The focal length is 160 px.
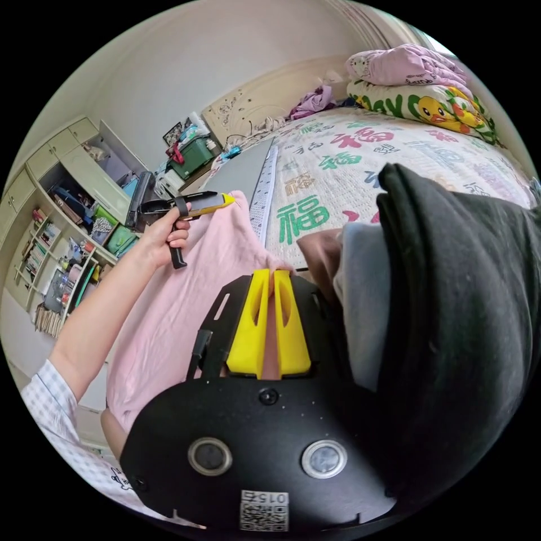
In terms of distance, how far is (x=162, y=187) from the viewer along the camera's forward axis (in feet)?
4.644

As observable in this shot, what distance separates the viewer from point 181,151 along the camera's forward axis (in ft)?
4.026

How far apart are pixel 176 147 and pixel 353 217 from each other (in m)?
1.948

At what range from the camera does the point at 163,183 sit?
1386mm

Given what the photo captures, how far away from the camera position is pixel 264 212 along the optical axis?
32.2 centimetres

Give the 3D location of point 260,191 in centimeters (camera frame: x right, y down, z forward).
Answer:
(-2.4, -22.0, 39.0)

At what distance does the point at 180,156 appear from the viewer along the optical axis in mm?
1250

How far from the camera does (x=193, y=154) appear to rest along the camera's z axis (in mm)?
1262

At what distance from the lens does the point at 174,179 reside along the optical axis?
1445 mm

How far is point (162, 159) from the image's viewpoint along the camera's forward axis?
4.689 ft

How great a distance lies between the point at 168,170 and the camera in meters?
1.373

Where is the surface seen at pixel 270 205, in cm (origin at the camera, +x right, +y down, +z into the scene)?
(0.3, -15.2, 33.3)

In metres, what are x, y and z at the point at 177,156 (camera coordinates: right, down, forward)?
(-0.979, -1.265, 1.250)
